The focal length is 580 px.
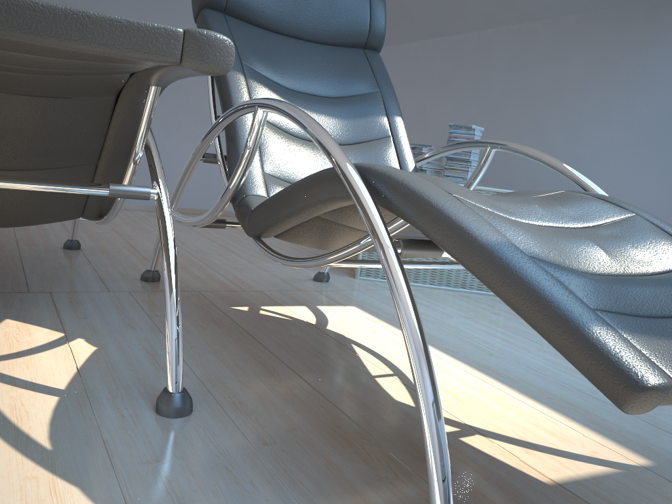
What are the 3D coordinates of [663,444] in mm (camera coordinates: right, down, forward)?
(757, 445, 1344)

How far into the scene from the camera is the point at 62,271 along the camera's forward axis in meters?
2.22

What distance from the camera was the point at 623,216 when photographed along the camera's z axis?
4.08 feet

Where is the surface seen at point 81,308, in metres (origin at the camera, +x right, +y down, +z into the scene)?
(-0.79, 0.17, 1.80)

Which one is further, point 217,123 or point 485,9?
point 485,9

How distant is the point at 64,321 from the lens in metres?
1.66

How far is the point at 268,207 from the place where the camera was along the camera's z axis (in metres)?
1.41

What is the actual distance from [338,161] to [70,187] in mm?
594

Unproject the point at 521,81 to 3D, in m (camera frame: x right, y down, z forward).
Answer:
(1.13, -1.03, 3.53)

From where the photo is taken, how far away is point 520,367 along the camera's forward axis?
1775 millimetres

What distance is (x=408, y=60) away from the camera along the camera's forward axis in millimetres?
4489

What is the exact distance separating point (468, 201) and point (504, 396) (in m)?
0.72

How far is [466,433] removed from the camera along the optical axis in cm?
127

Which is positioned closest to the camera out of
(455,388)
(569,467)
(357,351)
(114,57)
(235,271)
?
(114,57)

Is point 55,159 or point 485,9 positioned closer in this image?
point 55,159

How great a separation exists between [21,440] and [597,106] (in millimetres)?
3043

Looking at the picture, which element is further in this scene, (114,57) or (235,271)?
(235,271)

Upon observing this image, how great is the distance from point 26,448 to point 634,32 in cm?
315

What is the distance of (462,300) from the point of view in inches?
103

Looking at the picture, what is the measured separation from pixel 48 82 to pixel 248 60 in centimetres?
88

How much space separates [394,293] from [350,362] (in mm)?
769

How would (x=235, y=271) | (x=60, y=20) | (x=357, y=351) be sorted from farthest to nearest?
1. (x=235, y=271)
2. (x=357, y=351)
3. (x=60, y=20)

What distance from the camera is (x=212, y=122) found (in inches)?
72.8
